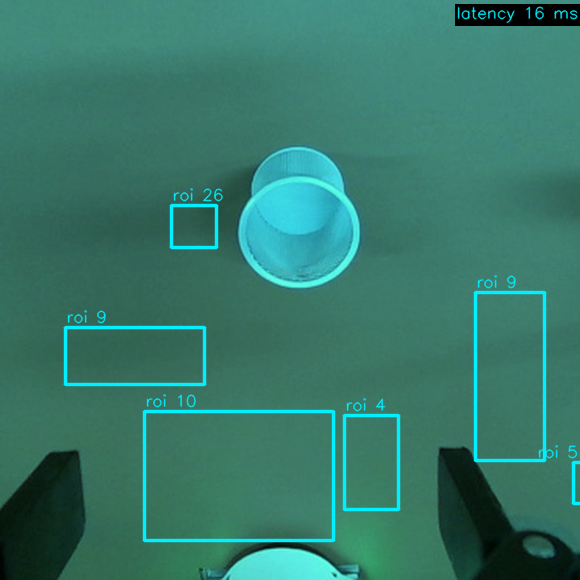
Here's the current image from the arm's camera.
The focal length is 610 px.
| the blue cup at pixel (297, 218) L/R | right |
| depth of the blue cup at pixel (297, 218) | 54 centimeters |
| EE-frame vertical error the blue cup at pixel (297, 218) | up 3 centimeters |
